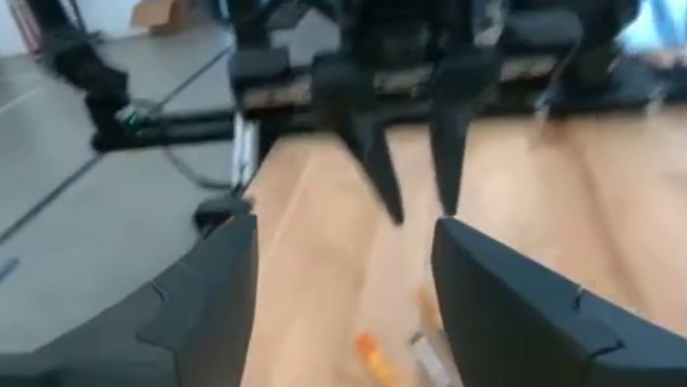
Q1. Tell me the distance from the camera to the brushes at (385,371). Roughly is fine.
A1. Approximately 33 centimetres.

Q2. Can you tell how far point (372,301) is from the camera? Roughly is fine.
A2. Approximately 39 centimetres.

Q3. Which one is more distant from the lens: point (134,173) or point (650,284)?
A3. Point (134,173).

Q4. Quick one: point (457,62) or point (598,231), which is farther out from the camera?
A4. Point (598,231).

Q5. distance camera point (534,115)
Roughly is fine.
A5. Approximately 60 centimetres.

Q6. Length of the straight line joining the brushes at (385,371) and point (534,115)? Roughly is fine.
A6. Approximately 38 centimetres.

